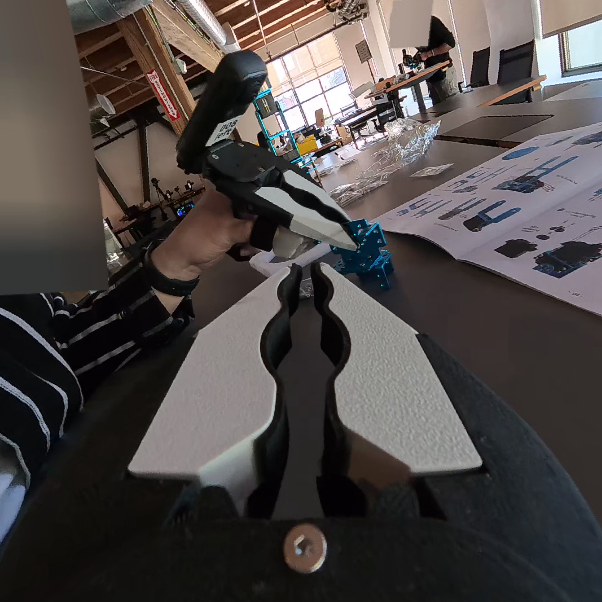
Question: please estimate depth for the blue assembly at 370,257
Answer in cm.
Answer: 32.7

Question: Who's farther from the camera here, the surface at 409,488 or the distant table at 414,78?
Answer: distant table at 414,78

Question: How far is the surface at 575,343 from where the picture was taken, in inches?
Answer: 7.4

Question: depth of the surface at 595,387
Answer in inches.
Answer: 6.4

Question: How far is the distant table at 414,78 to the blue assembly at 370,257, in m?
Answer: 4.345

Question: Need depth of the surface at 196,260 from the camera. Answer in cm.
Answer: 38.1

